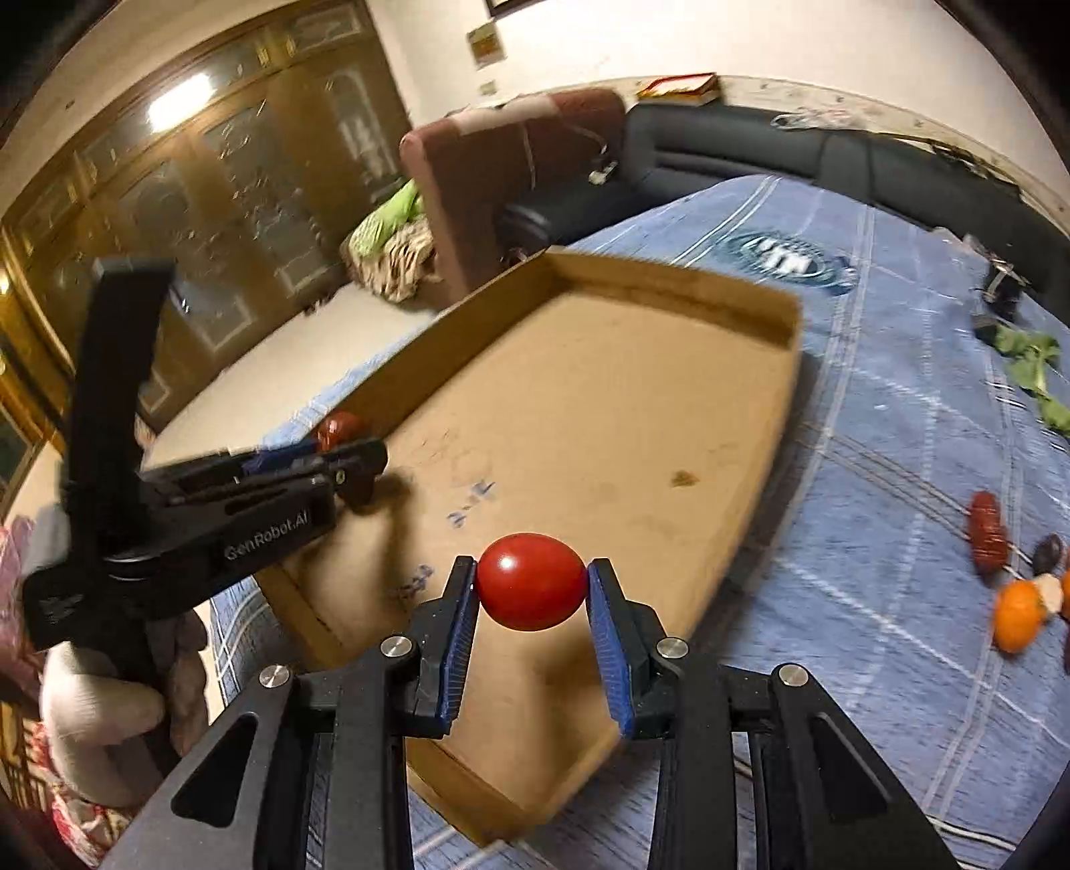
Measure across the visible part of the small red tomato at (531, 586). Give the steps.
Actual size ≈ 2.8 cm
Opposite edges: (530, 632), (534, 533)
Apparent size = √((534 - 530)² + (632 - 533)²) = 99 px
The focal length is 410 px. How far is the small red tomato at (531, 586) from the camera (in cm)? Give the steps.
Distance = focal length · actual size / apparent size = 410 · 2.8 / 99 = 11.6 cm
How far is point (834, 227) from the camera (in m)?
0.335
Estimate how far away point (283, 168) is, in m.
2.028
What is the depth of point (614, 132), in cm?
127.5
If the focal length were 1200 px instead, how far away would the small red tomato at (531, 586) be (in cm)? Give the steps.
Distance = focal length · actual size / apparent size = 1200 · 2.8 / 99 = 33.9 cm
